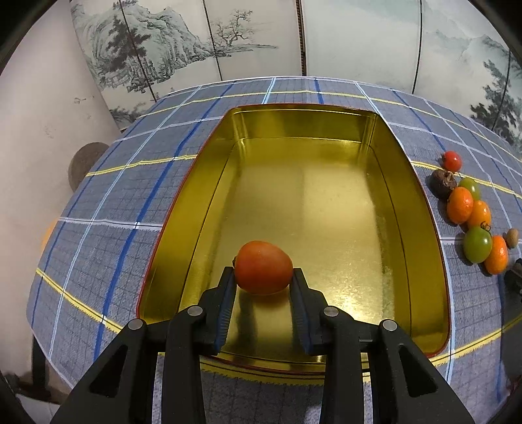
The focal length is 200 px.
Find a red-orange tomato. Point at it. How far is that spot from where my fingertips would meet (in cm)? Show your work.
Where the fingertips would meet: pixel (261, 272), depth: about 13.1 cm
Red-orange tomato: pixel (263, 270), depth: about 9.7 cm
Ahead = object depth - fingertip depth = 9.7 - 13.1 = -3.4 cm
Right of the fingertips: about 0.1 cm
Down from the fingertips: about -1.0 cm
Straight-line distance = sqrt(ahead^2 + right^2 + down^2) = sqrt((-3.4)^2 + 0.1^2 + (-1.0)^2) = 3.5 cm
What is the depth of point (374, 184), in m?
0.18
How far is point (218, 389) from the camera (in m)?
0.10
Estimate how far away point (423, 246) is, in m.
0.11
